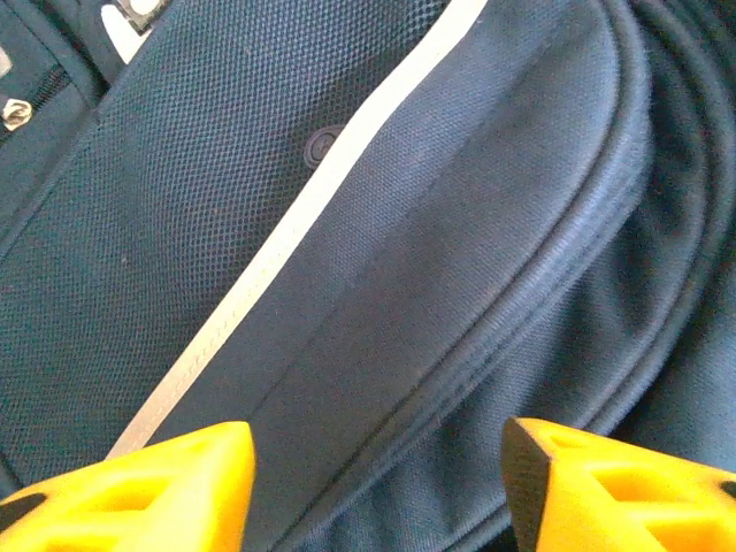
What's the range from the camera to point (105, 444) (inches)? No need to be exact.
Approximately 6 in.
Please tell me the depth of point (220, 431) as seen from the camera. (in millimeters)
Approximately 83 mm.
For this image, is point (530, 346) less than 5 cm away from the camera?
No.
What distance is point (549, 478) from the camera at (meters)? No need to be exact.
Approximately 0.07 m.
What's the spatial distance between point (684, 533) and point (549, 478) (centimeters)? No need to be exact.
Approximately 2 cm.
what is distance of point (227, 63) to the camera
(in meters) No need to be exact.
Approximately 0.14 m.
